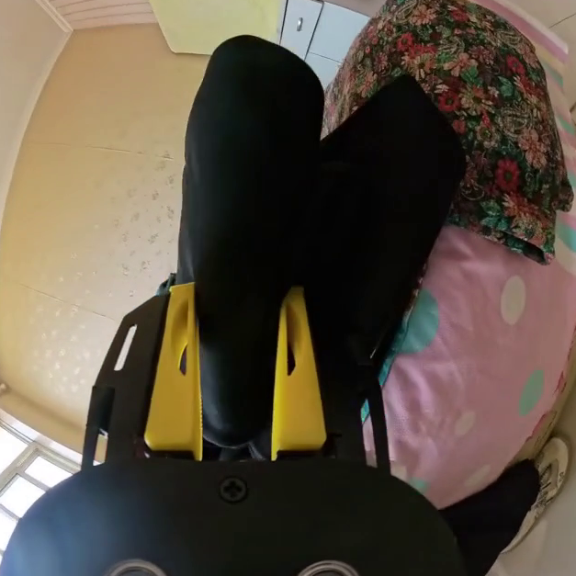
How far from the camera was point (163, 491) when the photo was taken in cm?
3.9

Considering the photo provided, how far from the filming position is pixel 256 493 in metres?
0.043

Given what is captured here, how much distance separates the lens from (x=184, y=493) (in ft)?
0.129

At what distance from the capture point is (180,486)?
4.0 cm

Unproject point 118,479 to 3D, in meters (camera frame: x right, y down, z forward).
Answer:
(-0.034, 0.041, 0.037)

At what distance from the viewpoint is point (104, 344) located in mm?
1090

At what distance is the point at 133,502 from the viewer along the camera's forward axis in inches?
1.36

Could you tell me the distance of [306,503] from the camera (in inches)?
1.67

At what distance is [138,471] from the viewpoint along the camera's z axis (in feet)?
0.132

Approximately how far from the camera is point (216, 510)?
0.038m

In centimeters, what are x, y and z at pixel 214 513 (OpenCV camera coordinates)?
(-1.2, 4.4, 3.8)
